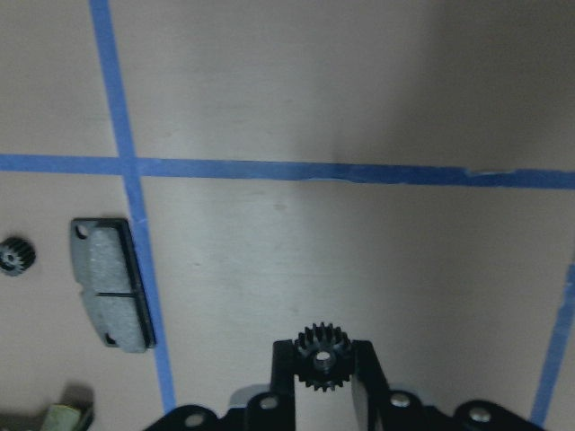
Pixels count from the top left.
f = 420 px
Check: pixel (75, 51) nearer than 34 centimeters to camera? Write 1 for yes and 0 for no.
1
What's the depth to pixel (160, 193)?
23.2 centimeters
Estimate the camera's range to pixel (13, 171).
23.5 centimeters
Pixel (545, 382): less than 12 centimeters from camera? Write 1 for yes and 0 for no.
0
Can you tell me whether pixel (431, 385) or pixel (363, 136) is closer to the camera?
pixel (363, 136)
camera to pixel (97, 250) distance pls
23.7 centimeters
